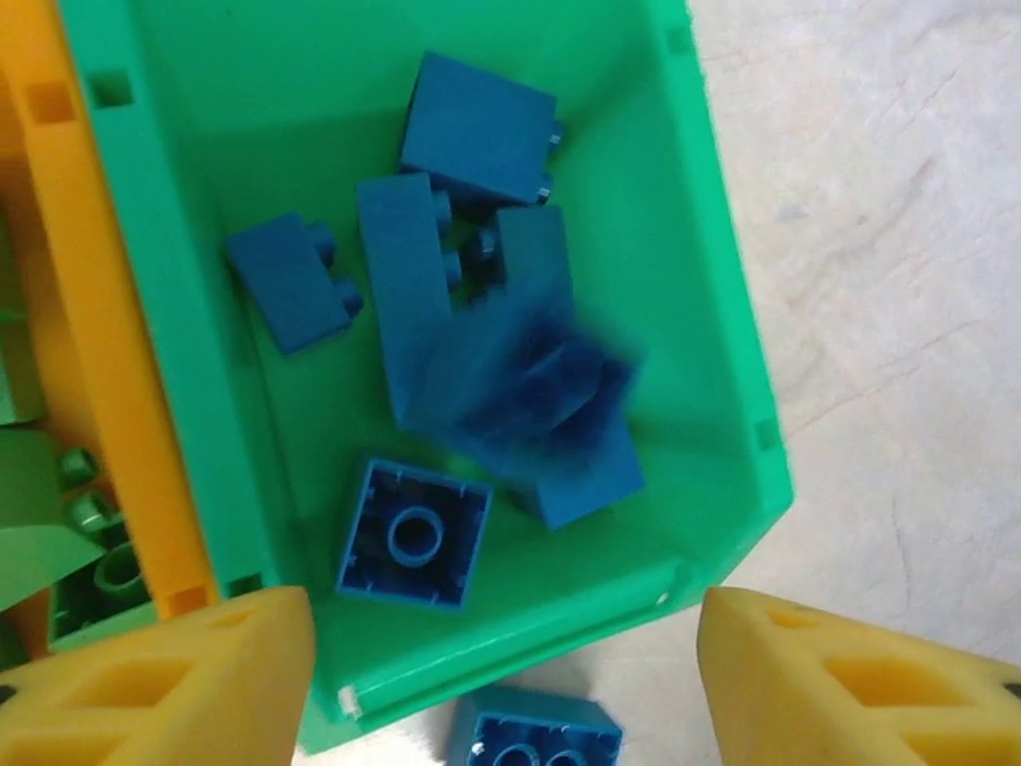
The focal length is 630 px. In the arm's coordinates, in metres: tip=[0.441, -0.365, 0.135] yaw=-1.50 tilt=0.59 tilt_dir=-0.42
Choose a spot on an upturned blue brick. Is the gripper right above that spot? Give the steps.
Upturned blue brick: pixel (415, 536)
Going straight down, the gripper lands at: (428, 543)
Offset right in the image ≈ -0.002 m
Offset up in the image ≈ 0.001 m
Image right, in the arm's axes = (cos(yaw), sin(yaw)) = (cos(-1.50), sin(-1.50)) = (0.071, -0.997)
Image up, in the arm's axes = (-sin(yaw), cos(yaw)) = (0.997, 0.071)
Move = offset right × image right + offset up × image up = -0.002 × (0.071, -0.997) + 0.001 × (0.997, 0.071) = (0.001, 0.002) m
Goal = tip + move = (0.441, -0.365) + (0.001, 0.002) = (0.442, -0.363) m
Distance to move = √(0.001² + 0.002²) = 0.002 m
Lined up (within 0.02 m)? 0.002 < 0.02, so yes
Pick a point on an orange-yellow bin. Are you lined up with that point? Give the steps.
Orange-yellow bin: pixel (80, 319)
Going straight down, the gripper lands at: (428, 543)
Offset right in the image ≈ -0.065 m
Offset up in the image ≈ 0.048 m
Image right, in the arm's axes = (cos(yaw), sin(yaw)) = (cos(-1.50), sin(-1.50)) = (0.071, -0.997)
Image up, in the arm's axes = (-sin(yaw), cos(yaw)) = (0.997, 0.071)
Move = offset right × image right + offset up × image up = -0.065 × (0.071, -0.997) + 0.048 × (0.997, 0.071) = (0.043, 0.068) m
Goal = tip + move = (0.441, -0.365) + (0.043, 0.068) = (0.484, -0.297) m
Distance to move = √(0.043² + 0.068²) = 0.080 m
Lined up (within 0.02 m)? 0.080 ≥ 0.02, so no
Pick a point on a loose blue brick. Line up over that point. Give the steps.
Loose blue brick: pixel (535, 739)
Going straight down, the gripper lands at: (428, 543)
Offset right in the image ≈ 0.037 m
Offset up in the image ≈ -0.066 m
Image right, in the arm's axes = (cos(yaw), sin(yaw)) = (cos(-1.50), sin(-1.50)) = (0.071, -0.997)
Image up, in the arm's axes = (-sin(yaw), cos(yaw)) = (0.997, 0.071)
Move = offset right × image right + offset up × image up = 0.037 × (0.071, -0.997) + (-0.066) × (0.997, 0.071) = (-0.063, -0.042) m
Goal = tip + move = (0.441, -0.365) + (-0.063, -0.042) = (0.378, -0.407) m
Distance to move = √((-0.063)² + (-0.042)²) = 0.076 m
Lined up before moving (within 0.02 m)? 0.076 ≥ 0.02, so no
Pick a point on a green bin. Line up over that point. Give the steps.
Green bin: pixel (192, 319)
Going straight down, the gripper lands at: (428, 543)
Offset right in the image ≈ -0.047 m
Offset up in the image ≈ 0.047 m
Image right, in the arm's axes = (cos(yaw), sin(yaw)) = (cos(-1.50), sin(-1.50)) = (0.071, -0.997)
Image up, in the arm's axes = (-sin(yaw), cos(yaw)) = (0.997, 0.071)
Move = offset right × image right + offset up × image up = -0.047 × (0.071, -0.997) + 0.047 × (0.997, 0.071) = (0.044, 0.050) m
Goal = tip + move = (0.441, -0.365) + (0.044, 0.050) = (0.485, -0.315) m
Distance to move = √(0.044² + 0.050²) = 0.067 m
Lined up before moving (within 0.02 m)? 0.067 ≥ 0.02, so no
